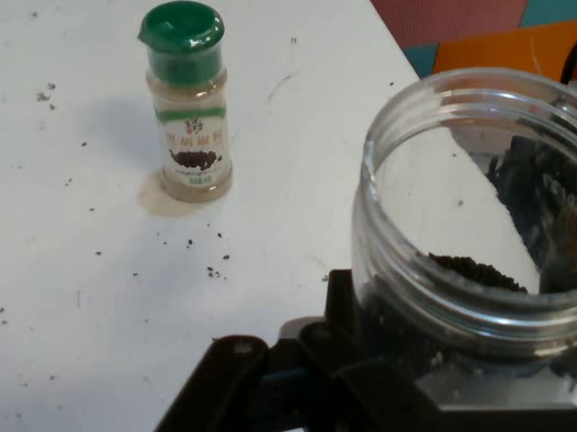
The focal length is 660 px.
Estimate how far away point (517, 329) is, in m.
0.128
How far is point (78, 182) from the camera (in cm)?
36.7
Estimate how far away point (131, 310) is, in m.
0.315
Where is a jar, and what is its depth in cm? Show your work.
Pixel: (180, 32)
Edge pixels: (154, 103), (225, 99)
Size in the image = sqrt((225 - 154)**2 + (103 - 99)**2) = 71 px
Actual size ~ 3.3 cm
Distance from the camera = focal length * actual size / size in the image = 660 * 3.3 / 71 = 30.7 cm
